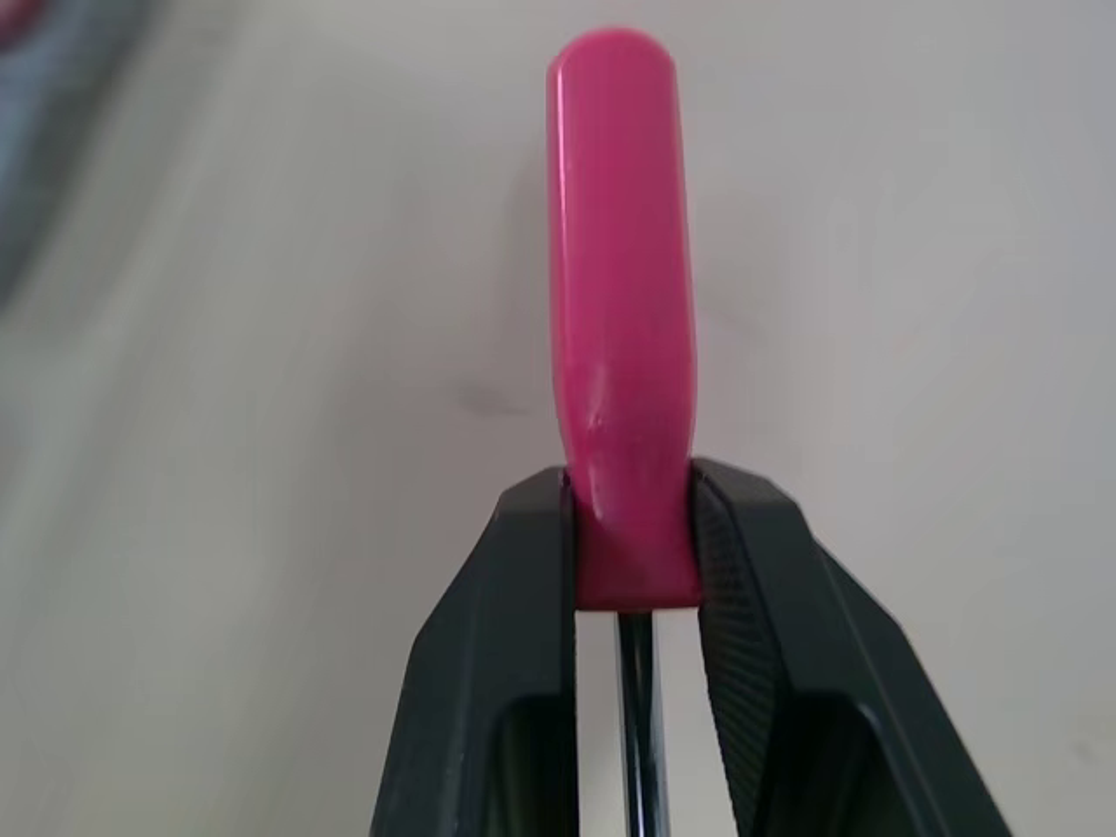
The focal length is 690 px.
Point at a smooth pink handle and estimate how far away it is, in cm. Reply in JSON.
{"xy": [621, 313], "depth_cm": 9.2}
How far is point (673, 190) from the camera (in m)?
0.098
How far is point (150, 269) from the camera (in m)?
0.163
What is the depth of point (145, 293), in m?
0.163
